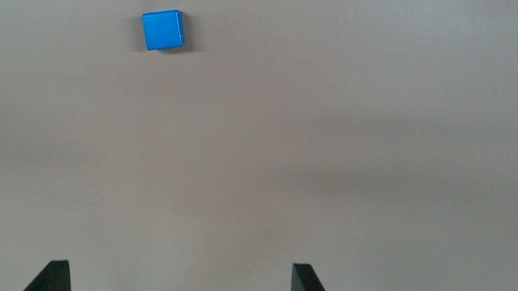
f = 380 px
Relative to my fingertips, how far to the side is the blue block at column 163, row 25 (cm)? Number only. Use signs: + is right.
-5.0
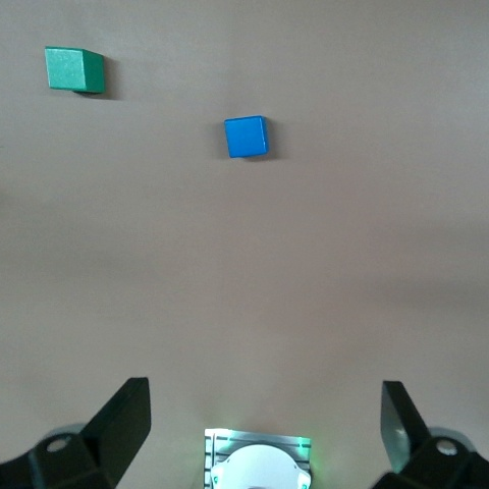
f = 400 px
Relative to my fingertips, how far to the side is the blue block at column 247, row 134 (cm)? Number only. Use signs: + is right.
-5.0
